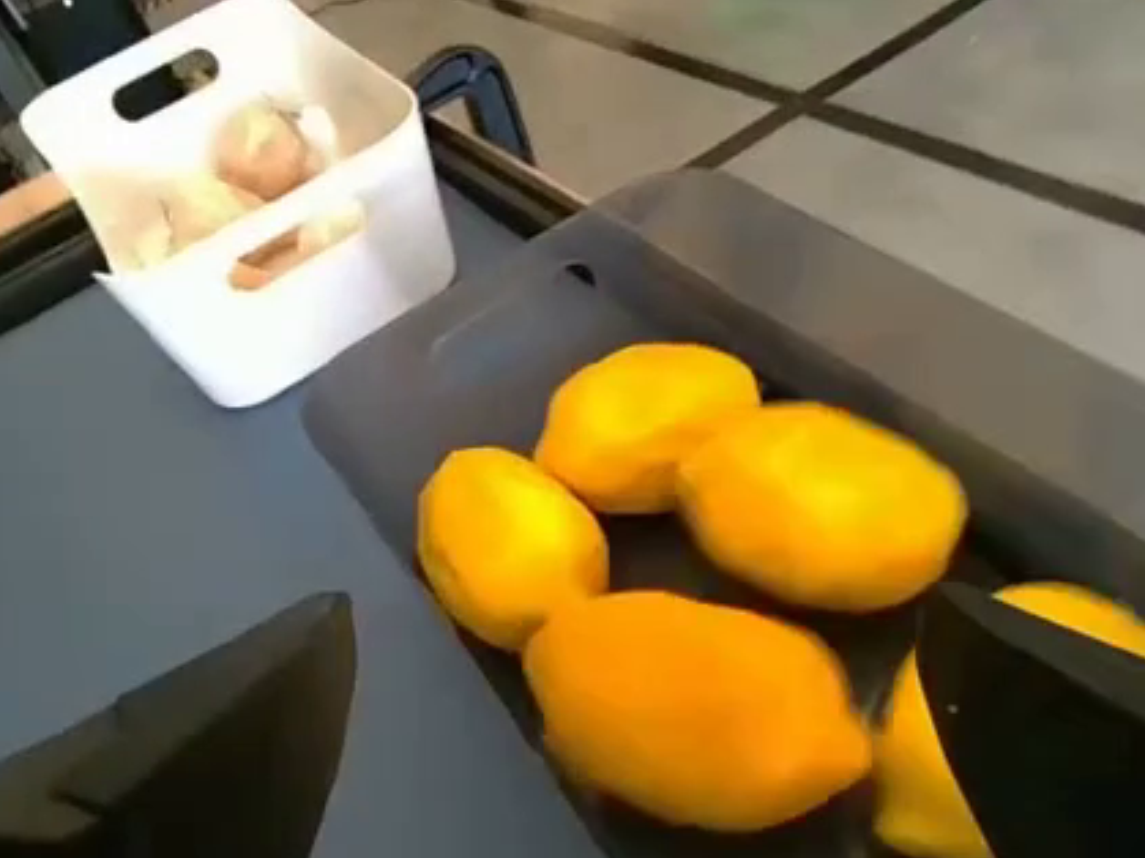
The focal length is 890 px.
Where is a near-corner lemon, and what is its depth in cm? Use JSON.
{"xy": [509, 539], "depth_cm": 23.6}
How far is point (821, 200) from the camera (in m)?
1.791
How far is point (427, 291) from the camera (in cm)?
40.0
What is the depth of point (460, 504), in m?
0.246
